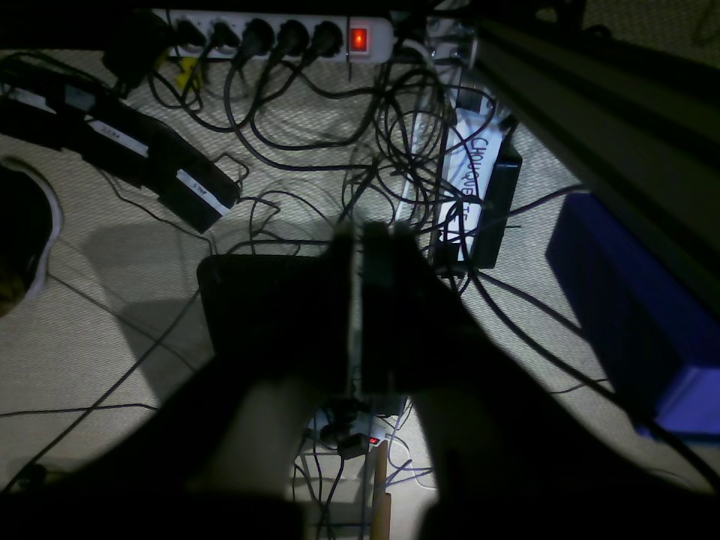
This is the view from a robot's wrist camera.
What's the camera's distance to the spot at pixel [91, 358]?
97.7cm.
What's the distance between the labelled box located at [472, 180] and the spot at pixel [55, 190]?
76.5cm.
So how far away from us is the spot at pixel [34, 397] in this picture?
107.9cm.
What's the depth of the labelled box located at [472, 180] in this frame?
63.1cm.
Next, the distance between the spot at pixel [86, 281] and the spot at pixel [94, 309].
6.2cm.
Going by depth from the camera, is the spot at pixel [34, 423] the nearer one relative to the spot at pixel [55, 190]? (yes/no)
No.
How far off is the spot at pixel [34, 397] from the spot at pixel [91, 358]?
26.9cm.
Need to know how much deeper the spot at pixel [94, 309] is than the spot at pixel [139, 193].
13.2cm.
